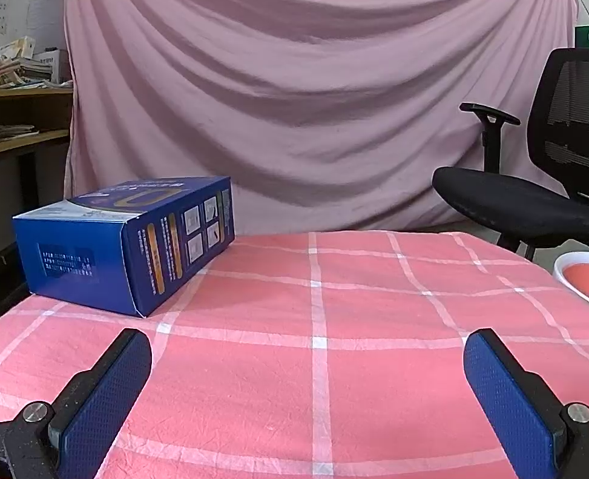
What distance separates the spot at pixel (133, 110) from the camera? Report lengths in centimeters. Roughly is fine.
104 cm
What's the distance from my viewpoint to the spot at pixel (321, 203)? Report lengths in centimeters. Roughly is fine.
119 cm
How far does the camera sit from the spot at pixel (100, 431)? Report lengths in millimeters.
72 mm
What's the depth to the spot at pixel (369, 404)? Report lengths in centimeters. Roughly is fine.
19 cm
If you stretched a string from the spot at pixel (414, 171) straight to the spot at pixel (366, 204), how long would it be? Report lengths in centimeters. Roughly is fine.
20 cm
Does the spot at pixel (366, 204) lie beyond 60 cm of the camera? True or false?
true
